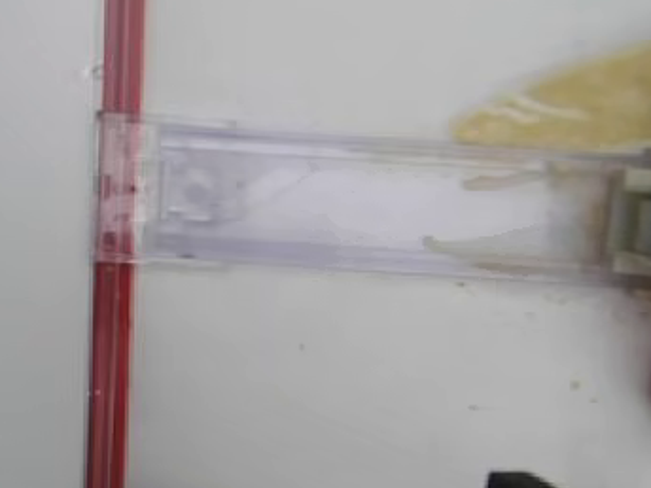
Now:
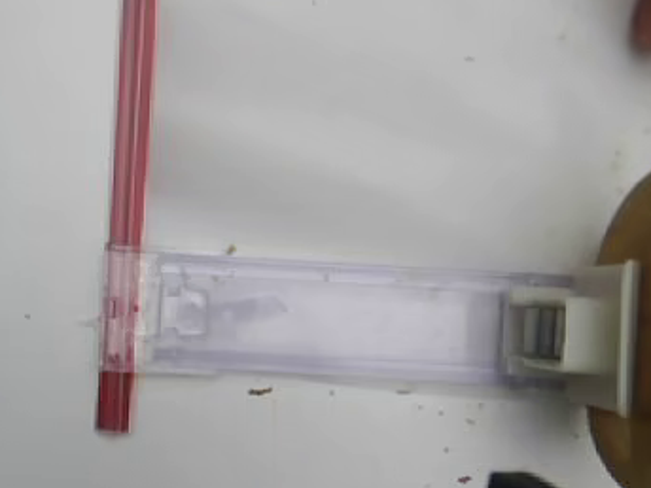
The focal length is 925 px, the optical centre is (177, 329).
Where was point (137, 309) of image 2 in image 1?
out of view
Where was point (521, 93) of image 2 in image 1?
[527, 446]
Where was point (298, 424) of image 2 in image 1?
out of view
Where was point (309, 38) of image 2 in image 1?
[297, 386]
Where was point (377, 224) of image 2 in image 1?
out of view
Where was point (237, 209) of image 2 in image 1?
out of view
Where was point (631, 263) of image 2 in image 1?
out of view
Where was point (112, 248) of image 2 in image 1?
out of view
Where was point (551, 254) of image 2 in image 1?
out of view
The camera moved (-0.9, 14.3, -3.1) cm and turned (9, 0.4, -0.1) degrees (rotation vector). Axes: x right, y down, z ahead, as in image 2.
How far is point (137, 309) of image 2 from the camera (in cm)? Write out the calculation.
Match in image 1: out of view, so can't triangulate
Estimated depth: about 28.5 cm
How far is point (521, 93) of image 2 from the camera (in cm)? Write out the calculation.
Match in image 1: (527, 446)
Lens distortion: small
Without the rotation = (527, 446) rotated by (-9, -0.4, 0.1) degrees = (531, 598)
Shift in y = 598 - 93 = 505 px
Pixels from centre = 598 - 329 = 269 px
Depth = (focal length * move down - pixels from centre * move ahead) / shift = (925 * 14.3 - 269 * (-3.1)) / 505 = (13227.5 - (-833.9)) / 505 = 14061.4 / 505 = 27.8 cm
